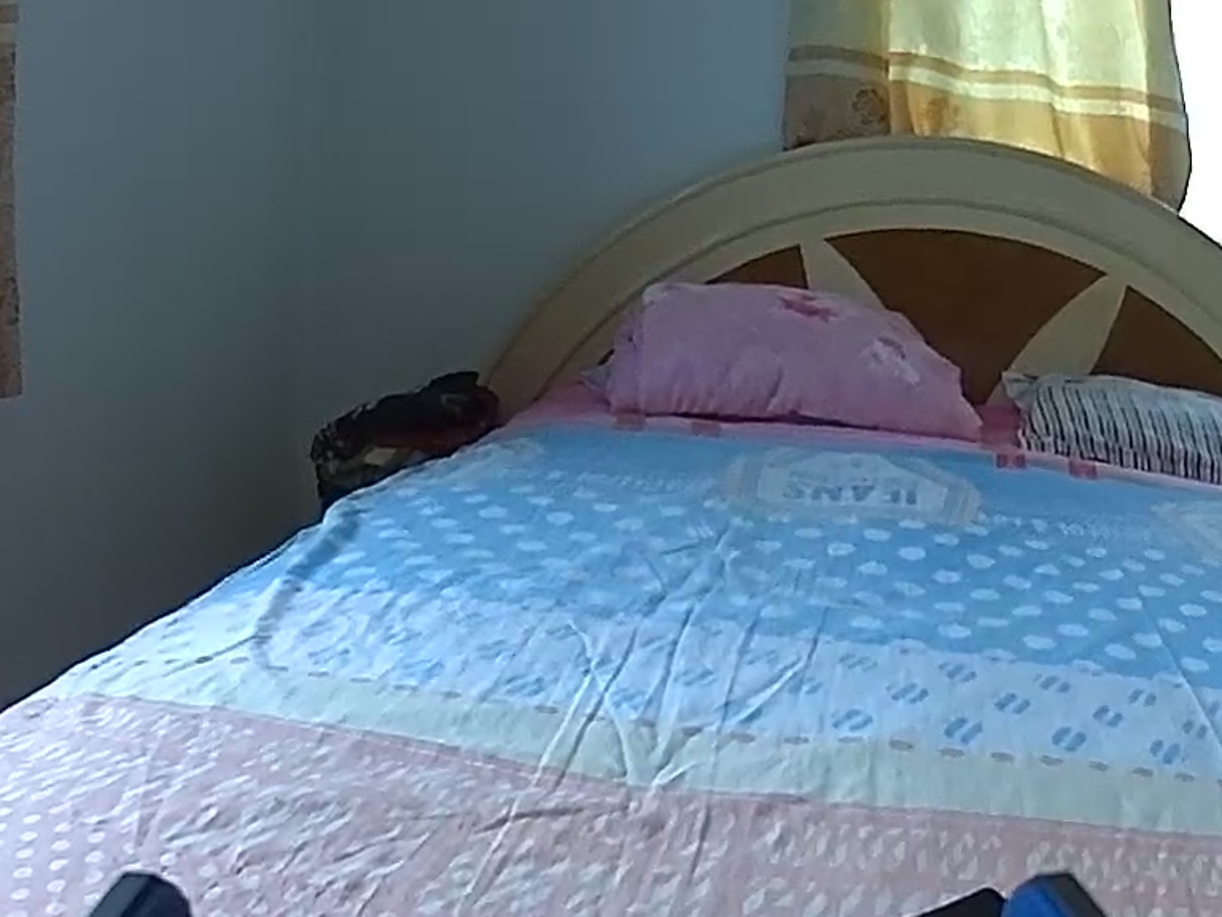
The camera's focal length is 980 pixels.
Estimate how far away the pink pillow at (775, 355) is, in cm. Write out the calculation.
Physical size ≈ 58.4 cm
Edge pixels: (615, 342), (956, 370)
Apparent size = sqrt((956 - 615)^2 + (370 - 342)^2) = 342 px
Depth = focal length * physical size / apparent size = 980 * 58.4 / 342 = 167.3 cm
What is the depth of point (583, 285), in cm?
197.8
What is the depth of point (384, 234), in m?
2.088
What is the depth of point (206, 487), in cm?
187.0
